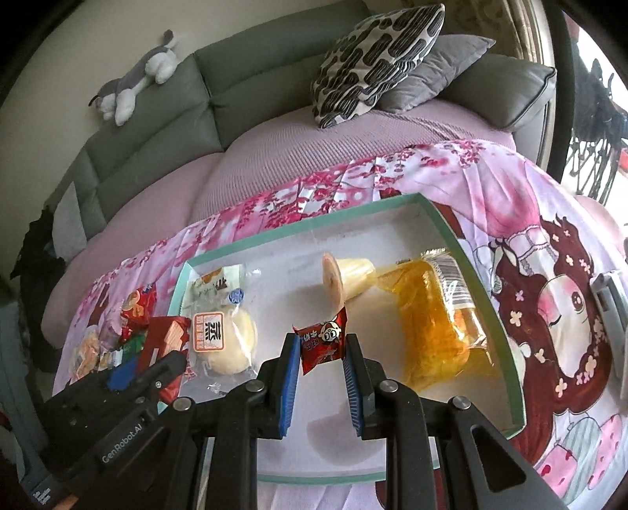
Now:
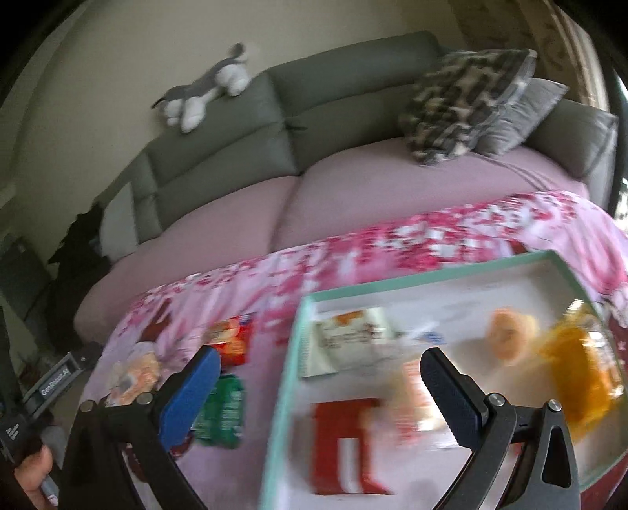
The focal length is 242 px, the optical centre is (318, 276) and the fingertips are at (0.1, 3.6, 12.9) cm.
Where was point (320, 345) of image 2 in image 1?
[191, 301]
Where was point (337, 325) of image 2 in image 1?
[203, 283]
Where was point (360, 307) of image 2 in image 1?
[223, 266]
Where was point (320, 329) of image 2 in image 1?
[193, 287]
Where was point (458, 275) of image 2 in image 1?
[309, 227]
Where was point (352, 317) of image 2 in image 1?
[214, 275]
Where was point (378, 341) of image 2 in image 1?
[225, 292]
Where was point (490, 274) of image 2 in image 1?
[347, 223]
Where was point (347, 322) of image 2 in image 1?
[210, 279]
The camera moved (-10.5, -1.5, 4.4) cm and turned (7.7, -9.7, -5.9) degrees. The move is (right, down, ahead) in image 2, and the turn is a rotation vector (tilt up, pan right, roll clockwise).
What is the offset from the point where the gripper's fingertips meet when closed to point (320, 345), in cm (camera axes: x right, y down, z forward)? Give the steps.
Same point in image 1: (191, 301)
Lens distortion: too large to triangulate
Depth ≈ 21.9 cm
Right of the camera ≈ 0.3 cm
Down from the camera ≈ 6.4 cm
Offset = (right, down, depth) - fingertips = (0.3, 6.4, 21.9) - (0.1, 3.6, 12.9) = (0.2, 2.8, 9.0) cm
Between the fingers? no
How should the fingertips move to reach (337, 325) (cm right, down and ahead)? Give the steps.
Same point in image 1: (203, 283)
Lens distortion: too large to triangulate
Depth ≈ 22.3 cm
Right of the camera = (x - centre x) * depth / focal length = (337 - 318) * 22.3 / 242 = 1.8 cm
Down from the camera = (y - centre y) * depth / focal length = (325 - 276) * 22.3 / 242 = 4.5 cm
Offset = (right, down, depth) - fingertips = (1.8, 4.5, 22.3) - (0.1, 3.6, 12.9) = (1.7, 0.9, 9.4) cm
Between the fingers? no
